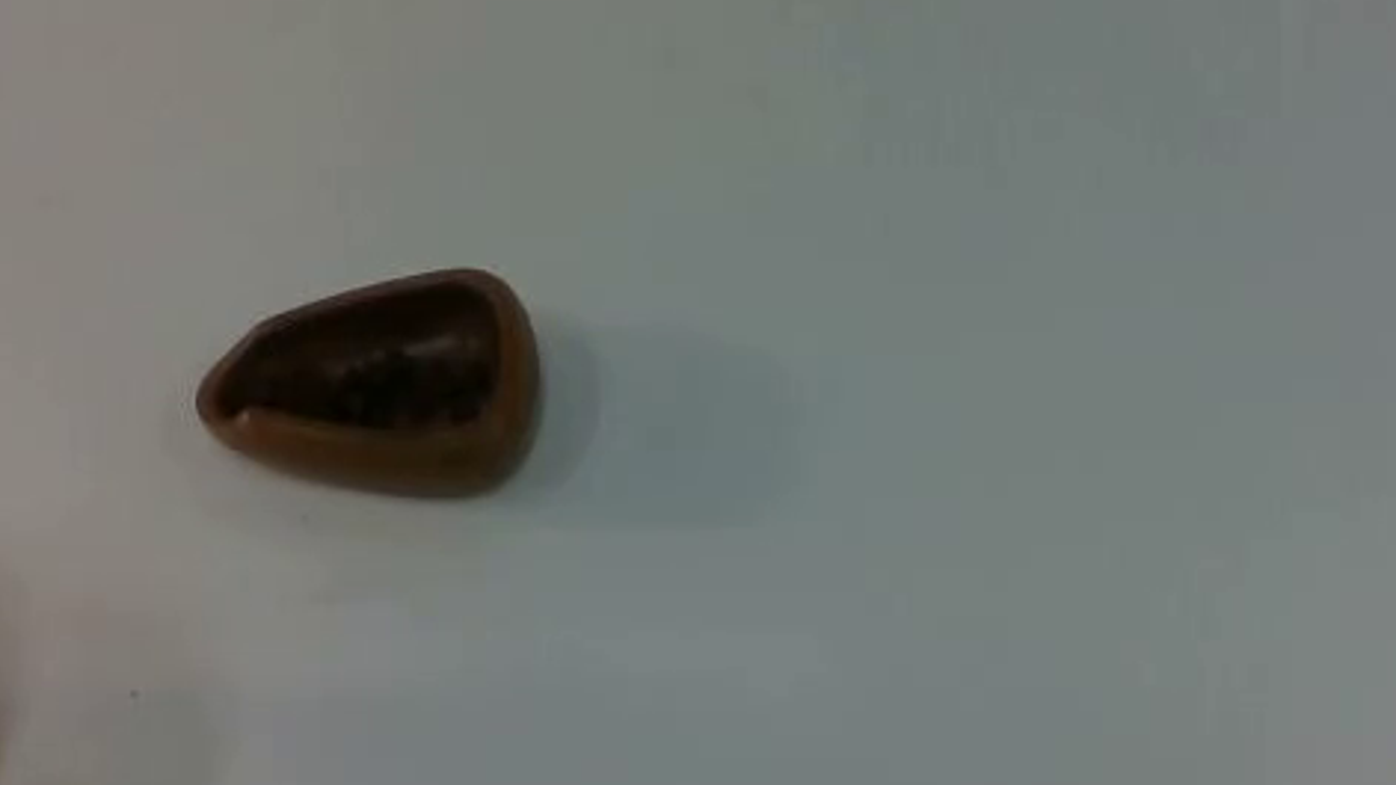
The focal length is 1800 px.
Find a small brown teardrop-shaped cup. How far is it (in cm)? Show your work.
Pixel: (398, 389)
Edge pixels: (203, 383), (537, 383)
Size in pixels = 537 - 203 = 334 px
Physical size ~ 9.3 cm
Depth = focal length * physical size / size in pixels = 1800 * 9.3 / 334 = 50.1 cm
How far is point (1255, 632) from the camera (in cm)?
46.9
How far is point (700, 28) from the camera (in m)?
0.648
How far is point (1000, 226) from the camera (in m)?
0.574
